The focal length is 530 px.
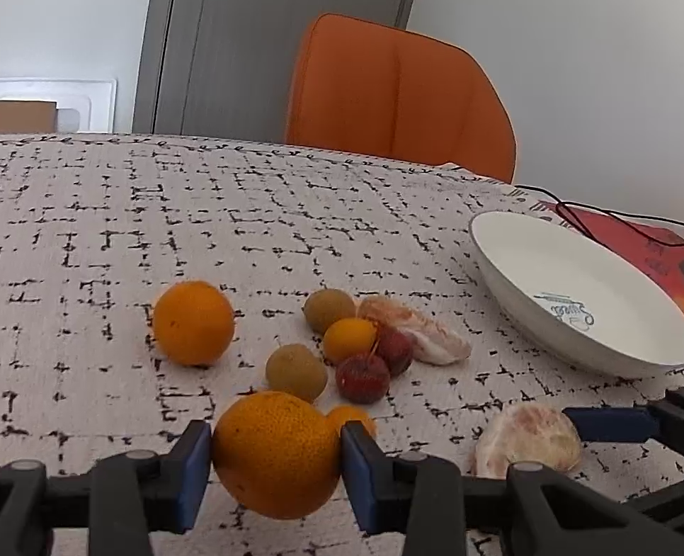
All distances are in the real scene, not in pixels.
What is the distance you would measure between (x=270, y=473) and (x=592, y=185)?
116.8 centimetres

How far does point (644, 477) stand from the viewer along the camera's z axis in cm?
24.8

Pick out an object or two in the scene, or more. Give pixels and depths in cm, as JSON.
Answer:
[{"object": "patterned tablecloth", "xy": [1, 261], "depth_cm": 25.4}, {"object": "orange chair", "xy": [397, 93], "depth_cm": 89.0}, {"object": "red mat", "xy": [637, 236], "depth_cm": 72.6}]

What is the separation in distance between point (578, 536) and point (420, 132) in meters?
0.912

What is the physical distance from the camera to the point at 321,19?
0.767 metres

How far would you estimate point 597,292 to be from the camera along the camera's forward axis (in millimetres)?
426

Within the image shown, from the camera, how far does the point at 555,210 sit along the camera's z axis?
685 mm

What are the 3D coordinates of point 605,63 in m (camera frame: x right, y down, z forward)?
(0.615, -0.492, 1.029)

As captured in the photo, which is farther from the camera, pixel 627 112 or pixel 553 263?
pixel 627 112

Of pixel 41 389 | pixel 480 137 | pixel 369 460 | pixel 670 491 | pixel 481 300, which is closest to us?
pixel 369 460

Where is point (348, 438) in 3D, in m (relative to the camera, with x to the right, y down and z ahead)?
(0.002, 0.040, 0.130)

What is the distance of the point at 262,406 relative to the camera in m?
0.138

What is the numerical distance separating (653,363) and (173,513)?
11.77 inches

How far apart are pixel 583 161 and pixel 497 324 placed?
3.105 ft

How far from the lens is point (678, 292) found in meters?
0.565

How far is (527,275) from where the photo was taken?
0.415m

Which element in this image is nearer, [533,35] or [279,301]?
[279,301]

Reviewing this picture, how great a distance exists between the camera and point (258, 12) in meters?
1.535
